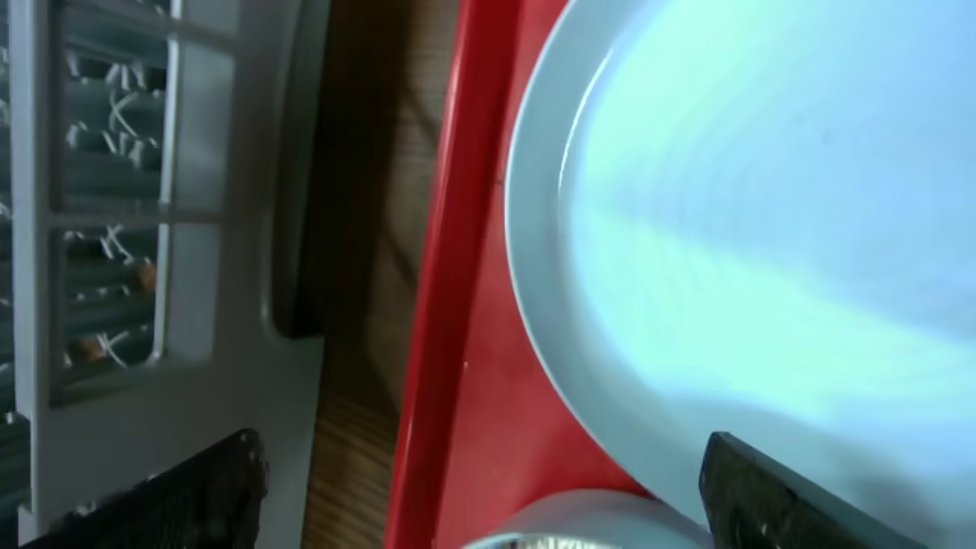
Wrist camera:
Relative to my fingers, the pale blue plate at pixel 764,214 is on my right.
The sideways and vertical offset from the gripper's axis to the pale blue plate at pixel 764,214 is 7.9 cm right and 2.9 cm up.
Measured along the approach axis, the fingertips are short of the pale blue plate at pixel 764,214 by 6.2 cm.
